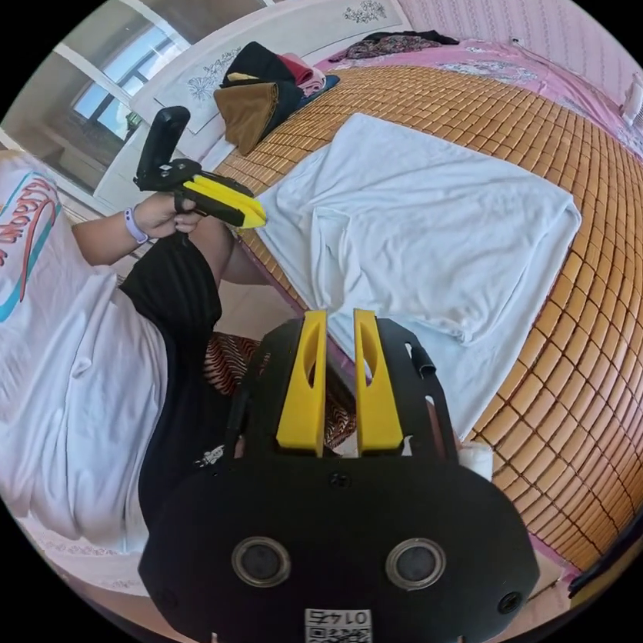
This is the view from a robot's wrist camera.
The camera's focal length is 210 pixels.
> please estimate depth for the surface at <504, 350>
6.0 in.
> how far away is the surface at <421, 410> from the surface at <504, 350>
6.4 in.
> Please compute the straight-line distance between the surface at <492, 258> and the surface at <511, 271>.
0.9 in.
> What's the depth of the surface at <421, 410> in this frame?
2.5 in.
